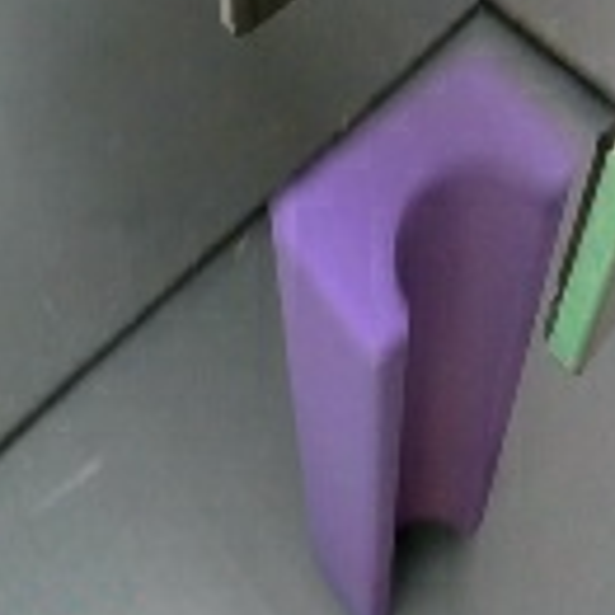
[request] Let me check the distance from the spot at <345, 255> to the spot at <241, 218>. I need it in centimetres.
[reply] Approximately 19.4 cm
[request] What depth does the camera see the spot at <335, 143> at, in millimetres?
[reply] Approximately 362 mm
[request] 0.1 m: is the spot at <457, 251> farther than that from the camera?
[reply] Yes
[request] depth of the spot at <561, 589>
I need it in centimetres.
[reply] Approximately 26.4 cm
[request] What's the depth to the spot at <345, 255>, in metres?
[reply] Approximately 0.147 m
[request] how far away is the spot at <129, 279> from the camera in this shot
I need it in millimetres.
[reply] Approximately 314 mm
